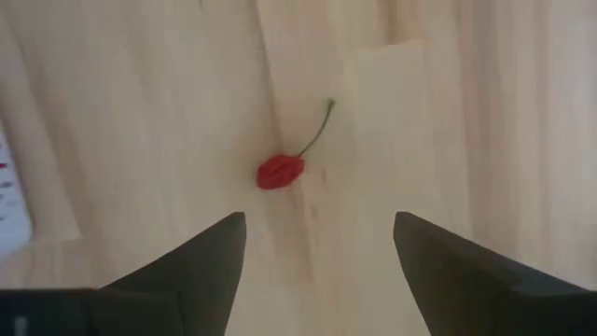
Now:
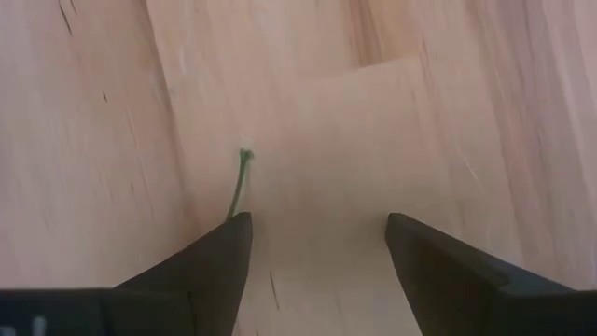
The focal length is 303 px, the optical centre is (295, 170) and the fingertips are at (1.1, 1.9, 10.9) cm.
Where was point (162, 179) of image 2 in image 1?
[258, 105]
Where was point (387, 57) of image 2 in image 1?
[403, 38]
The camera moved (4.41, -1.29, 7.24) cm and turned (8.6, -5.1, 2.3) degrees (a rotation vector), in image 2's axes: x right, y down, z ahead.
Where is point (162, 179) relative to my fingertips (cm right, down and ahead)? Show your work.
In image 1: (258, 105)
Lens distortion: small
With the camera's turn undone = (258, 105) rotated by (-8.6, 5.1, -2.3) degrees = (284, 153)
Disparity in x = 284 − 162 = 122 px
Pixels from centre = 284 − 295 = -11 px
Depth = (focal length × move right − pixels from centre × move ahead) / disparity = (303 × 4.41 − (-11) × 7.24) / 122 = (1336.23 − (-79.64)) / 122 = 1415.87 / 122 = 11.6 cm
Right of the camera = (x − centre x) × depth / focal length = (162 − 295) × 11.6 / 303 = -5.1 cm
Down from the camera = (y − centre y) × depth / focal length = (179 − 170) × 11.6 / 303 = 0.3 cm
From the fingertips = (right, down, depth) − fingertips = (-5.1, 0.3, 11.6) − (1.1, 1.9, 10.9) = (-6.2, -1.6, 0.7) cm
Between the fingers? no
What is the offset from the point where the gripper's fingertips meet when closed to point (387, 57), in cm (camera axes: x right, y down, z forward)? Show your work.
In image 1: (403, 38)
Lens distortion: small
With the camera's turn undone = (403, 38) rotated by (-8.6, 5.1, -2.3) degrees = (423, 81)
Disparity in x = 423 − 387 = 36 px
Pixels from centre = 423 − 295 = 128 px
Depth = (focal length × move right − pixels from centre × move ahead) / disparity = (303 × 4.41 − 128 × 7.24) / 36 = (1336.23 − 926.72) / 36 = 409.51 / 36 = 11.4 cm
Right of the camera = (x − centre x) × depth / focal length = (387 − 295) × 11.4 / 303 = 3.5 cm
Down from the camera = (y − centre y) × depth / focal length = (57 − 170) × 11.4 / 303 = -4.3 cm
From the fingertips = (right, down, depth) − fingertips = (3.5, -4.3, 11.4) − (1.1, 1.9, 10.9) = (2.4, -6.2, 0.5) cm
Between the fingers? no
